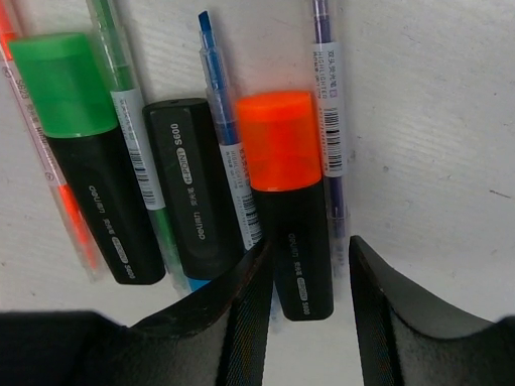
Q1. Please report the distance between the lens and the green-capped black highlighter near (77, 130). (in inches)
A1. Its depth is about 5.3 in.

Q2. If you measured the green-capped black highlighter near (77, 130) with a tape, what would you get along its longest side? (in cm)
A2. close to 10.4 cm

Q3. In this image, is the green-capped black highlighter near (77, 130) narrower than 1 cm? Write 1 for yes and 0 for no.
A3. 0

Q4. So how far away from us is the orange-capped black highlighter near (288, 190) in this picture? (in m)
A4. 0.144 m or so.

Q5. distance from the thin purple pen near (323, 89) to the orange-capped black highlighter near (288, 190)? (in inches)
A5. Around 1.5 in, point to point.

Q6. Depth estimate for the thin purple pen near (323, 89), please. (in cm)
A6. Looks like 13.3 cm.

